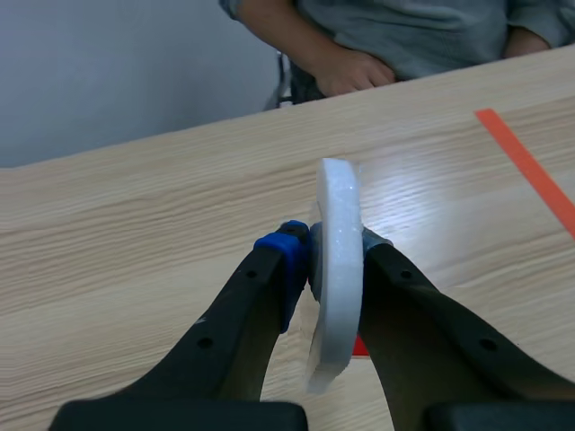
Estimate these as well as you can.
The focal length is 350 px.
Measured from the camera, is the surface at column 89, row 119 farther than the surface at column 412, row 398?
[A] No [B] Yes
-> B
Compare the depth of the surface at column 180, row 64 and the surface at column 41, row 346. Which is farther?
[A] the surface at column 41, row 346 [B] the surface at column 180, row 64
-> B
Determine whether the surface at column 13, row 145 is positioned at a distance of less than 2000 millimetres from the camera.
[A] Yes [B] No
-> A
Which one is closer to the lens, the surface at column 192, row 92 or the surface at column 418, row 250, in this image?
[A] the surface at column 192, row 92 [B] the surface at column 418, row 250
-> B
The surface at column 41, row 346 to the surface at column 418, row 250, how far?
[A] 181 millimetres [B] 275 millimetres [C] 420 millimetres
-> B
